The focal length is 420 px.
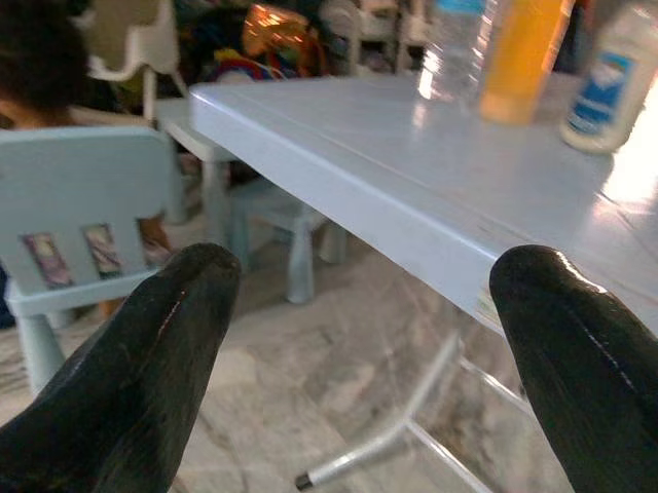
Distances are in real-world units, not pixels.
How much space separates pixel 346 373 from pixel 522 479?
17.53 inches

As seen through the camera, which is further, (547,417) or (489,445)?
(489,445)

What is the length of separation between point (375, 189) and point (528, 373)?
0.208m

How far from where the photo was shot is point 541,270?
0.086m

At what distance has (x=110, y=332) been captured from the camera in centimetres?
6.3

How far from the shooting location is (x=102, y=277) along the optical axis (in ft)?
2.848

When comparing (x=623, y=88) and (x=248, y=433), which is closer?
(x=623, y=88)

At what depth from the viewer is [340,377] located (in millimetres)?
1061

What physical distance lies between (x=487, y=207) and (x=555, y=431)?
0.697ft

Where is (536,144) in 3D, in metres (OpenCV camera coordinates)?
(0.198, -0.094, 0.398)

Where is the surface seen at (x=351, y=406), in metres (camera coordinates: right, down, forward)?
(0.052, 0.391, 0.997)

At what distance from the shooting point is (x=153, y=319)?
0.218ft

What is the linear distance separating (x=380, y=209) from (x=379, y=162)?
5.8 centimetres

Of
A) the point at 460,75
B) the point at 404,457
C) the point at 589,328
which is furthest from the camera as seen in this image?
the point at 404,457

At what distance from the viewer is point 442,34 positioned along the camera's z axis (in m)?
0.482

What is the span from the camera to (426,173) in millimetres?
316

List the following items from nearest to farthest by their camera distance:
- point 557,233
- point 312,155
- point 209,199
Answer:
1. point 557,233
2. point 312,155
3. point 209,199

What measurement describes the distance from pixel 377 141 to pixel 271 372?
32.79 inches

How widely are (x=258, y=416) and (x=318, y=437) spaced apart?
146 mm

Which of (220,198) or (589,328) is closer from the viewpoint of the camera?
(589,328)

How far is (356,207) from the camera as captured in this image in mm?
299

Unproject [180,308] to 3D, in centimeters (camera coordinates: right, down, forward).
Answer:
(-2.6, 1.1, 7.2)

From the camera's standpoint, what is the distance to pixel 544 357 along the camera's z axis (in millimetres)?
80
